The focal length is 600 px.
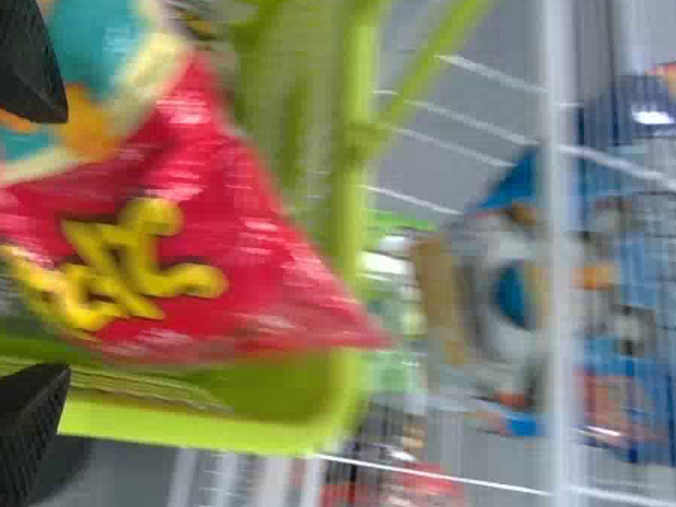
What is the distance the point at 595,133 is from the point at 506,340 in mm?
166

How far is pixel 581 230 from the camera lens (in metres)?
0.443

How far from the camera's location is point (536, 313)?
0.448 meters

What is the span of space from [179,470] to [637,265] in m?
0.906

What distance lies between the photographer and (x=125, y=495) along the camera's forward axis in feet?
3.407

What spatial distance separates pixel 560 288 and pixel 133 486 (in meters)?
0.991

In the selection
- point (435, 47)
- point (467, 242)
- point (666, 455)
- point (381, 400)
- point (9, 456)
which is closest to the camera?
point (9, 456)

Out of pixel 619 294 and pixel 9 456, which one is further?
pixel 619 294

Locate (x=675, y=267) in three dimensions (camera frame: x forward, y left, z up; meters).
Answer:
(0.397, -0.216, -0.009)

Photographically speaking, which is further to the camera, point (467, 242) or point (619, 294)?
point (467, 242)

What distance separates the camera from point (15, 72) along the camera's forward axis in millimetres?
133

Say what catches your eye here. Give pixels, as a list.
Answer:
- red bag [178,230]

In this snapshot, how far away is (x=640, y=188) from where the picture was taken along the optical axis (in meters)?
0.422

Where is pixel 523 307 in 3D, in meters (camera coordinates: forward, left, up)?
(0.458, -0.138, -0.041)

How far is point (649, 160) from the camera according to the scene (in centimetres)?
41.3

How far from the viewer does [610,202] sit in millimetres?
434

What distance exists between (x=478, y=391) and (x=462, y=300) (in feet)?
0.247

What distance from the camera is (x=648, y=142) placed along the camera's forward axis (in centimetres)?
41.6
